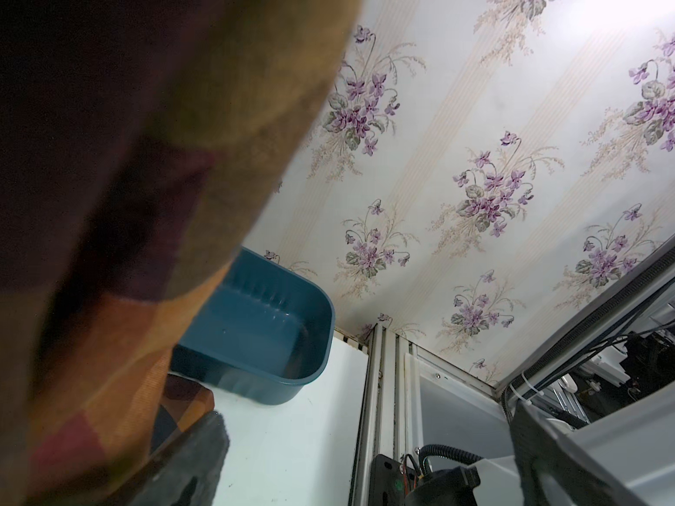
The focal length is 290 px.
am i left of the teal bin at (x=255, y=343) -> nope
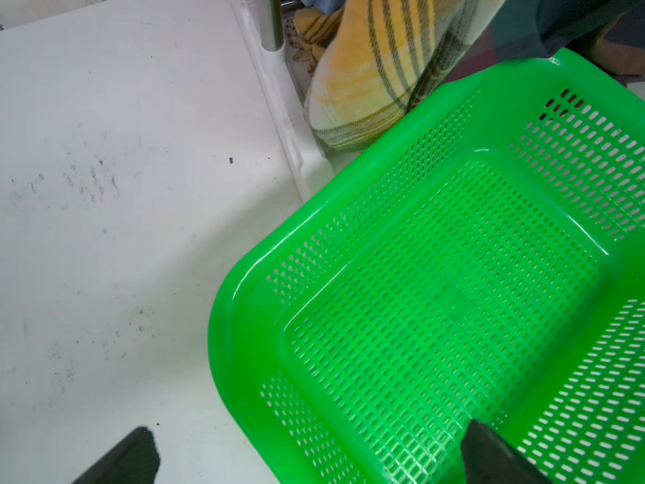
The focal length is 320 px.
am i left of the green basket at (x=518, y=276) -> yep
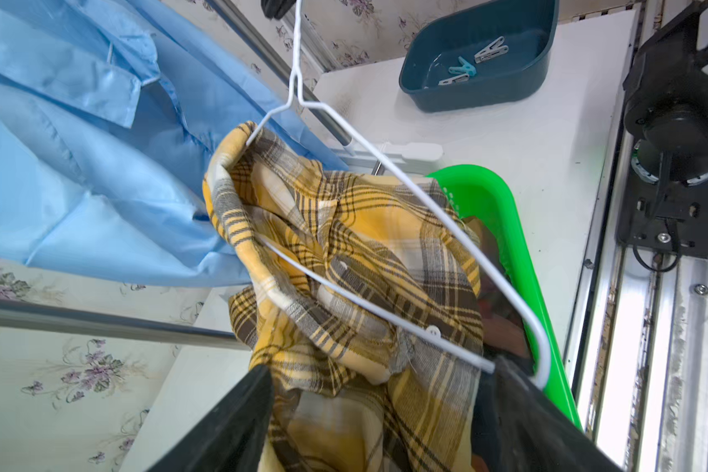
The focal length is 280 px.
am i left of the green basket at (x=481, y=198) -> yep
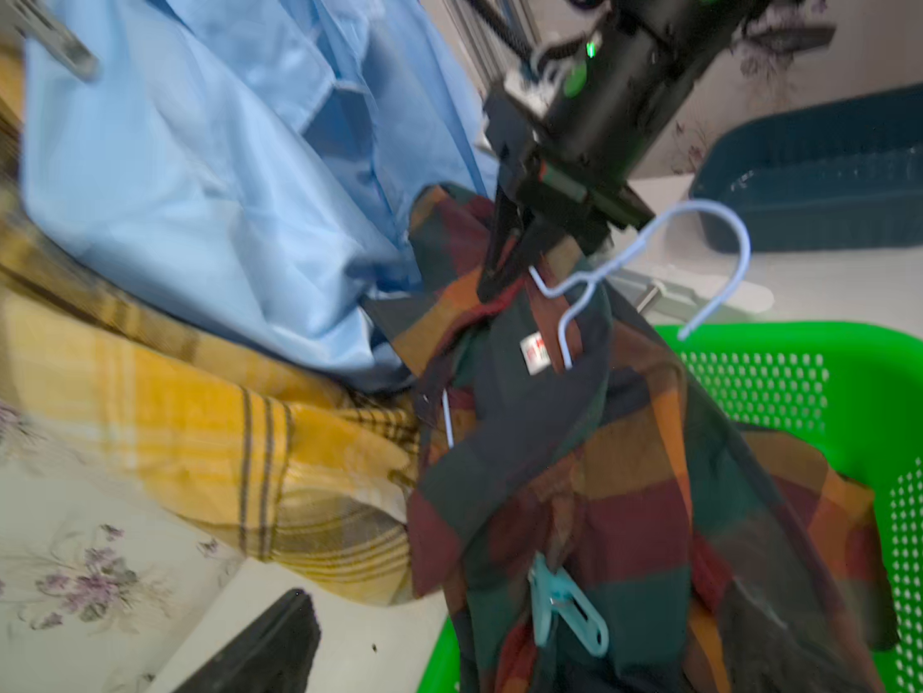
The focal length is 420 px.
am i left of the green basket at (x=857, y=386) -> yep
